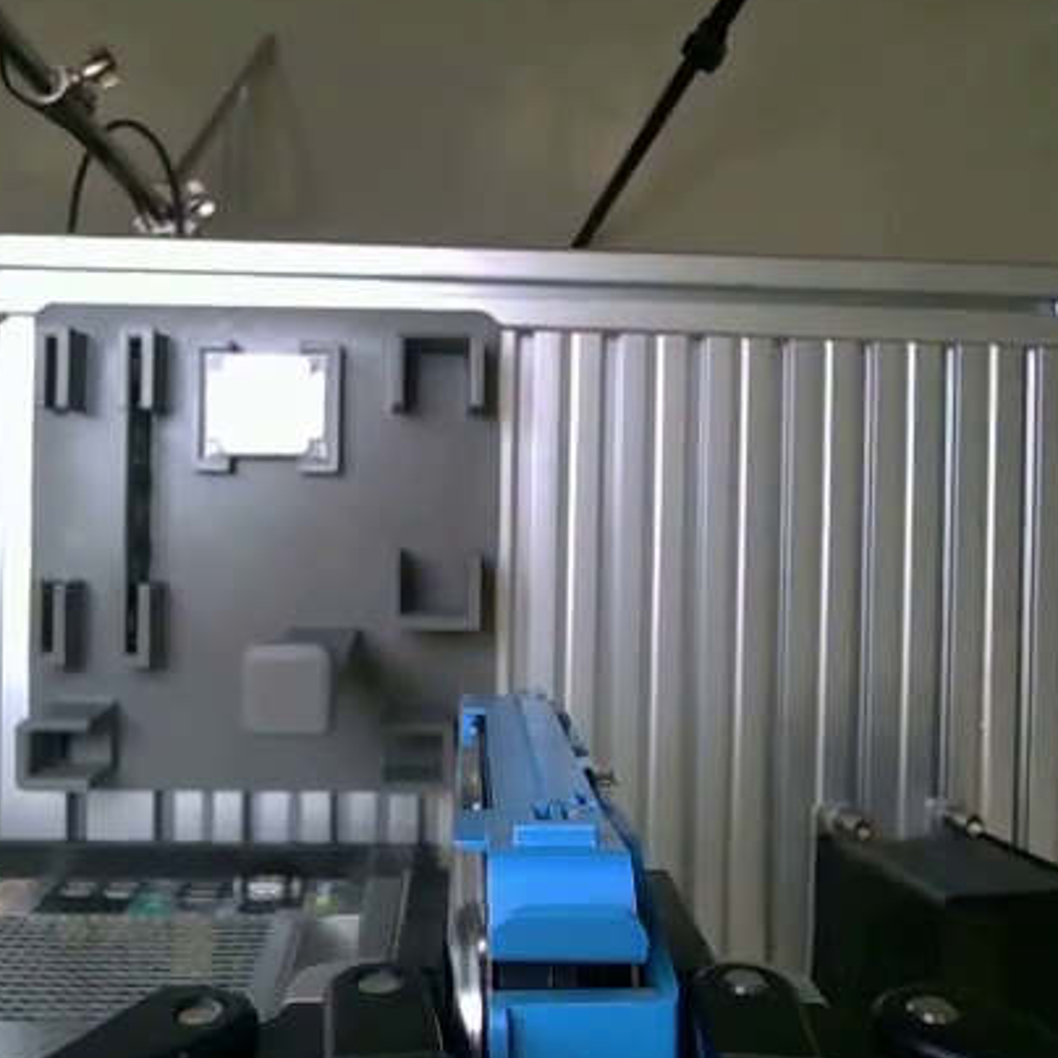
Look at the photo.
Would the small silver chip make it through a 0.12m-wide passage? yes
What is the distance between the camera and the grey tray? approx. 0.462m
